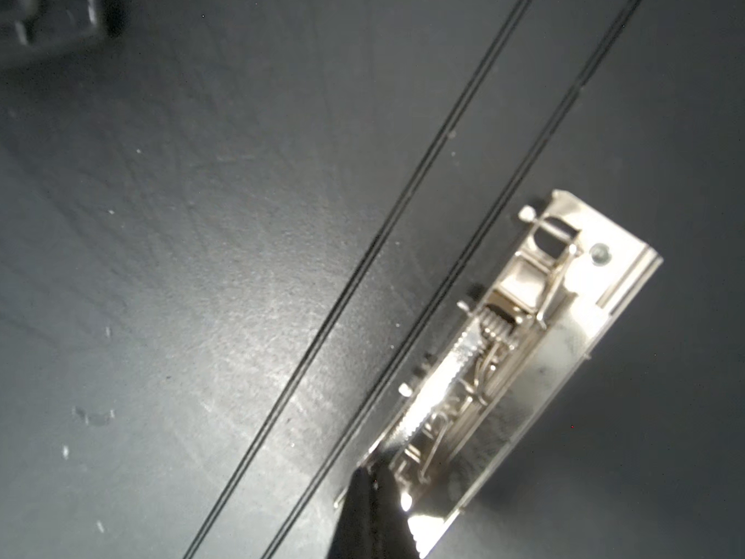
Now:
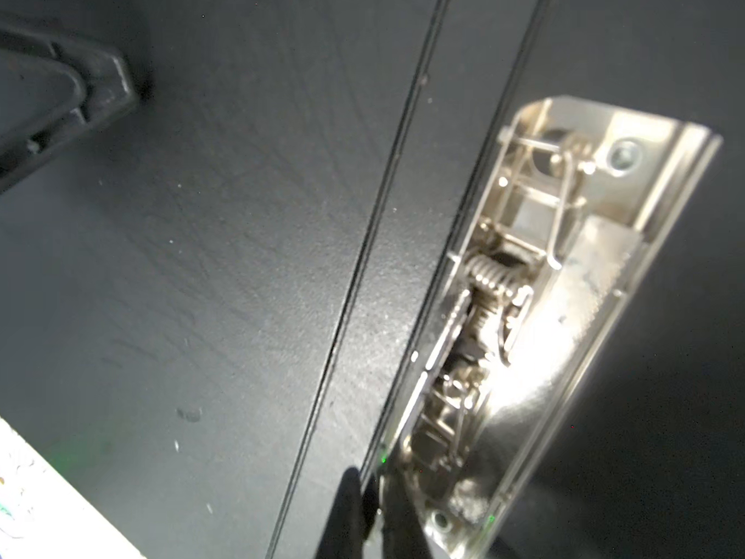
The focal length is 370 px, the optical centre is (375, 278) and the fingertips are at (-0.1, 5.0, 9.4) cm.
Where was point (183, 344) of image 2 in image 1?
[103, 334]
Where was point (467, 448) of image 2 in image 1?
[436, 469]
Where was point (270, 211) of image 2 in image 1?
[255, 210]
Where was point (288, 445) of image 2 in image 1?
[225, 459]
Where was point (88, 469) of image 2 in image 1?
out of view
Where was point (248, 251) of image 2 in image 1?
[218, 246]
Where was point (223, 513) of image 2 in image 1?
[119, 532]
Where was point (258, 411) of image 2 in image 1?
[194, 420]
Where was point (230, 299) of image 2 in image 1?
[182, 293]
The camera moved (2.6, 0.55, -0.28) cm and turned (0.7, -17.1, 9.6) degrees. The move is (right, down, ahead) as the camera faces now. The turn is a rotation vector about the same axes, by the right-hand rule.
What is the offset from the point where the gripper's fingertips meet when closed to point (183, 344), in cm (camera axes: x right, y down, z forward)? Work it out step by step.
Match in image 1: (103, 334)
Lens distortion: small
With the camera's turn undone = (103, 334) rotated by (-0.7, 17.1, -9.6) degrees = (256, 360)
Parallax in x = 256 - 183 = 73 px
Pixels from centre = 256 - 375 = -119 px
Depth = (focal length * move right - pixels from centre * move ahead) / parallax = (370 * 2.6 - (-119) * (-0.28)) / 73 = (962 - 33.32) / 73 = 928.68 / 73 = 12.7 cm
Right of the camera ≈ -6.6 cm
Down from the camera ≈ 2.1 cm
Offset = (right, down, depth) - fingertips = (-6.6, 2.1, 12.7) - (-0.1, 5.0, 9.4) = (-6.5, -2.9, 3.3) cm
Between the fingers? no
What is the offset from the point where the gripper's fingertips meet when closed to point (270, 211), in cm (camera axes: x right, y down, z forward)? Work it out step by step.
Match in image 1: (255, 210)
Lens distortion: small
With the camera's turn undone = (255, 210) rotated by (-0.7, 17.1, -9.6) degrees = (360, 229)
Parallax in x = 360 - 270 = 90 px
Pixels from centre = 360 - 375 = -15 px
Depth = (focal length * move right - pixels from centre * move ahead) / parallax = (370 * 2.6 - (-15) * (-0.28)) / 90 = (962 - 4.2) / 90 = 957.8 / 90 = 10.6 cm
Right of the camera = (x - centre x) * depth / focal length = (270 - 375) * 10.6 / 370 = -3.0 cm
Down from the camera = (y - centre y) * depth / focal length = (211 - 278) * 10.6 / 370 = -1.9 cm
Offset = (right, down, depth) - fingertips = (-3.0, -1.9, 10.6) - (-0.1, 5.0, 9.4) = (-2.9, -6.9, 1.2) cm
Between the fingers? no
